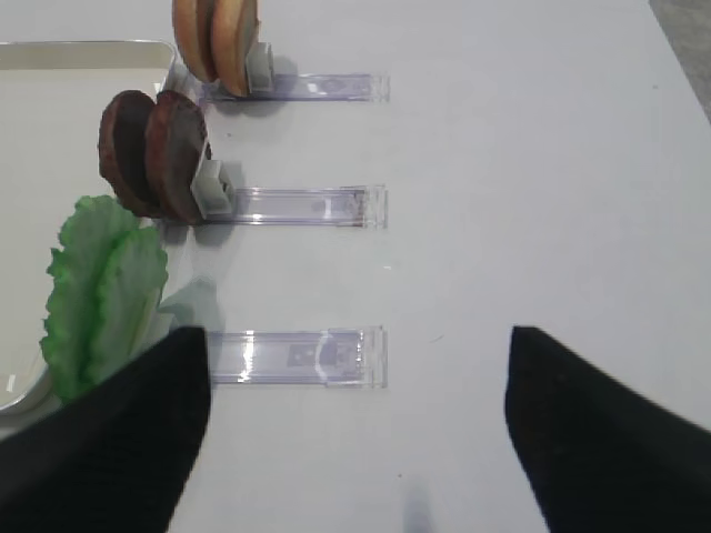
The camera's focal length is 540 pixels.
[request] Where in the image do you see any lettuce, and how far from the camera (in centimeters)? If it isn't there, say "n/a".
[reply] (101, 291), 25.6 cm
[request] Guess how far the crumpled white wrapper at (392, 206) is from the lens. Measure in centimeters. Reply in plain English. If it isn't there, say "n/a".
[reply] n/a
